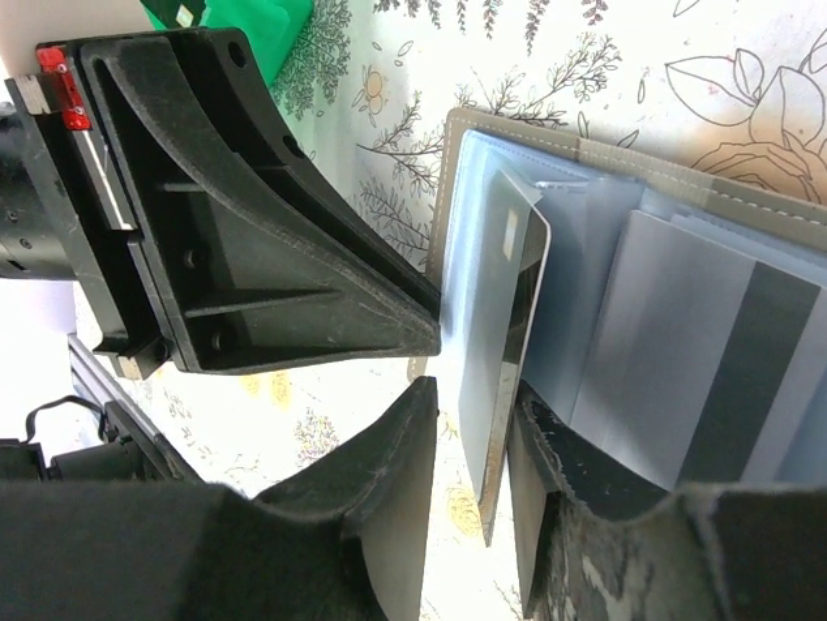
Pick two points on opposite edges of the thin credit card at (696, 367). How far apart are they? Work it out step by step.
Real size ≈ 5.0 cm
Opposite edges: (596, 327), (805, 411)
Apparent size = √((805 - 596)² + (411 - 327)²) = 225 px
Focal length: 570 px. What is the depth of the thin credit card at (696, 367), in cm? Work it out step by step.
Depth = focal length × real size / apparent size = 570 × 5.0 / 225 = 12.7 cm
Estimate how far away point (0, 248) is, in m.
0.18
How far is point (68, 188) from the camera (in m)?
0.15
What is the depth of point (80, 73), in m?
0.14
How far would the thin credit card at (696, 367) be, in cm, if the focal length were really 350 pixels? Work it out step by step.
Depth = focal length × real size / apparent size = 350 × 5.0 / 225 = 7.8 cm
